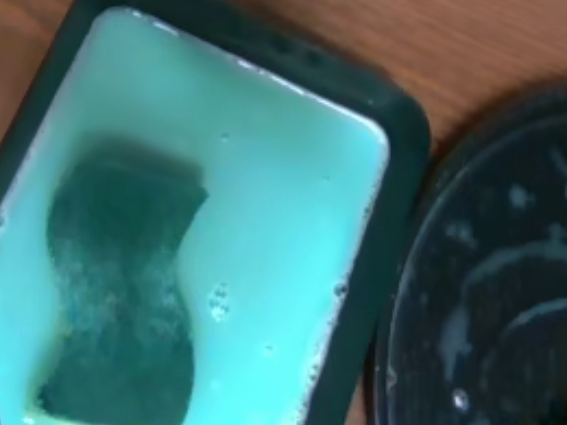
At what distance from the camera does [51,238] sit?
32.4cm

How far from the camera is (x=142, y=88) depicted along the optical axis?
1.153 feet

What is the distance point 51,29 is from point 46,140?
6.0cm

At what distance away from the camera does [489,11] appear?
0.437 meters

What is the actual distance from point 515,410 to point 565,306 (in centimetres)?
6.8

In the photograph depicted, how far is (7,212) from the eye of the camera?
1.061ft

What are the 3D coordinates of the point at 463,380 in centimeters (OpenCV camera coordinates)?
(9.5, 8.9, 38.3)

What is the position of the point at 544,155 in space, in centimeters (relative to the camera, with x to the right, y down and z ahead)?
(15.4, -3.4, 42.2)

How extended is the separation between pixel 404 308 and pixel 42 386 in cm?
18.3

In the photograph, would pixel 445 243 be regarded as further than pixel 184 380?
Yes

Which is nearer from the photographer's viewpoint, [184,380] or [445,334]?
[184,380]

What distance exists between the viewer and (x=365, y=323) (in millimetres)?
365

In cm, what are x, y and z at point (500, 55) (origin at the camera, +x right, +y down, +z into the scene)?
(13.3, -9.7, 43.4)

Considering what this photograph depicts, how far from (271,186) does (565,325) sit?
189mm

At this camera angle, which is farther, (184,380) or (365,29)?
(365,29)

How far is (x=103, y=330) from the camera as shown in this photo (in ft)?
1.061

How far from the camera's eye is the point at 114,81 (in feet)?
1.140

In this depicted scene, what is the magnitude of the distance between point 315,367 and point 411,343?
0.183ft

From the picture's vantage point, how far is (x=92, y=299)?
1.064 feet

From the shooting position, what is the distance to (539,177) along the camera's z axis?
0.419 m

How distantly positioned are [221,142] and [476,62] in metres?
0.172
